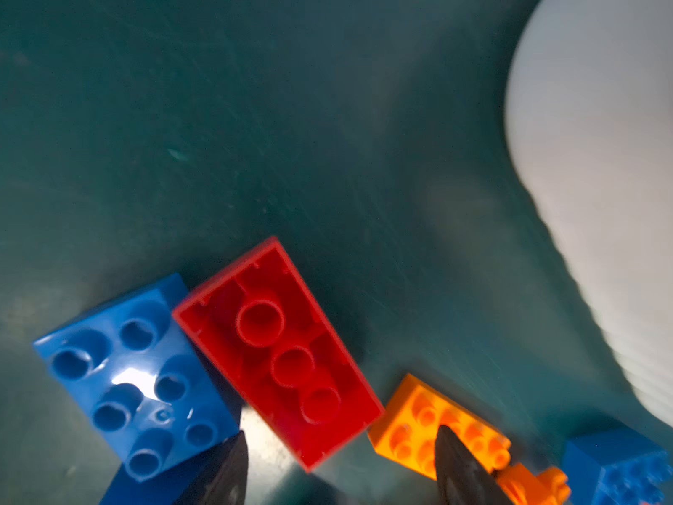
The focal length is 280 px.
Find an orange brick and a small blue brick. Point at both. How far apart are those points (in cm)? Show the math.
Orange brick: at (402, 434), depth ≈ 11.6 cm
Small blue brick: at (122, 358), depth ≈ 7.7 cm
Difference across the image ≈ 9.4 cm
Depth difference = 11.6 - 7.7 = 3.9 cm
Total distance = sqrt(difference across the image^2 + depth difference^2) = sqrt(9.4^2 + 3.9^2) = 10.2 cm
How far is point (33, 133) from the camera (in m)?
0.076
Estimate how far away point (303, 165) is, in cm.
9.4
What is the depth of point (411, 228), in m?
0.108
